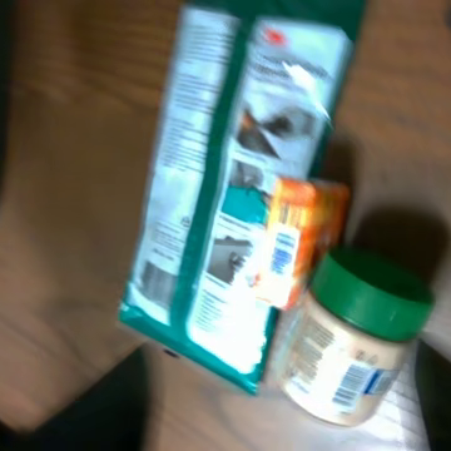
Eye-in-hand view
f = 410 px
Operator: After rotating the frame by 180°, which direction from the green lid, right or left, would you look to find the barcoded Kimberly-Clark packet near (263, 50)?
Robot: right
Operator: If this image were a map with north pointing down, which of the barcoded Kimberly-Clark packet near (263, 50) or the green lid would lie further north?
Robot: the green lid
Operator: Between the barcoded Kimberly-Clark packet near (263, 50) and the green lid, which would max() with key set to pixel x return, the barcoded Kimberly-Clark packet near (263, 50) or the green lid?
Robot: the green lid
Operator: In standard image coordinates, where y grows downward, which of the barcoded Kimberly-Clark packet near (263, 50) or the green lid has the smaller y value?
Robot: the barcoded Kimberly-Clark packet
